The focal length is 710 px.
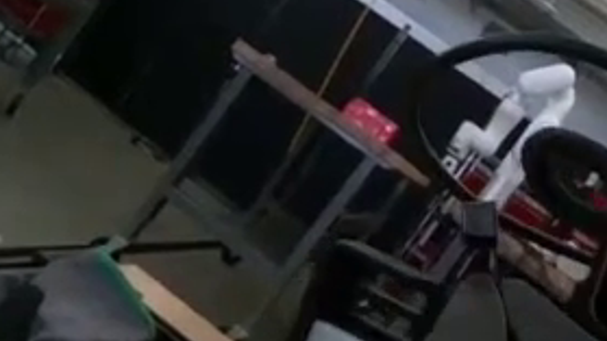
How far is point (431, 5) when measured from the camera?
474.6 cm

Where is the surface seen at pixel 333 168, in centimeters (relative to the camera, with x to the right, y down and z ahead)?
(16.4, -1.0, 355.9)

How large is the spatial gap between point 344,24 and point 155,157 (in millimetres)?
1398

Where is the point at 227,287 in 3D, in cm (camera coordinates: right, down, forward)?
(-31.8, 51.6, 318.6)

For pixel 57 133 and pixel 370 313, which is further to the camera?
pixel 57 133

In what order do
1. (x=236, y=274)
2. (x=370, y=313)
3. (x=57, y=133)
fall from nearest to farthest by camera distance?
(x=370, y=313) < (x=236, y=274) < (x=57, y=133)

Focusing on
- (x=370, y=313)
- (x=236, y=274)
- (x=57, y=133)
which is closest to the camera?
(x=370, y=313)

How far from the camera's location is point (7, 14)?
3.764m

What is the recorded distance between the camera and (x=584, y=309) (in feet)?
0.560

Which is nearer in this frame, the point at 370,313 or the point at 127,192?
the point at 370,313

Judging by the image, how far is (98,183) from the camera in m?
3.540

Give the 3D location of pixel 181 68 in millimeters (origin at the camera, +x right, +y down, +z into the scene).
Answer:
(-709, -616, 4494)

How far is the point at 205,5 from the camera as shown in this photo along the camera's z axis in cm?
453.7

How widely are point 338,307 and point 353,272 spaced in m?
0.011

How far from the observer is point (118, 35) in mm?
4571

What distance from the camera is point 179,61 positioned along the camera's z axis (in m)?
4.502

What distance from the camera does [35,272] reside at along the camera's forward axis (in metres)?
0.477

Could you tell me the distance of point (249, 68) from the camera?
2.619 m

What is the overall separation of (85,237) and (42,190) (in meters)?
0.333

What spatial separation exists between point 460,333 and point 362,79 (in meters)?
4.337

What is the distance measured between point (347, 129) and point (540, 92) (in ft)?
2.337

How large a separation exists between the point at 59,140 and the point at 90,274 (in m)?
3.523
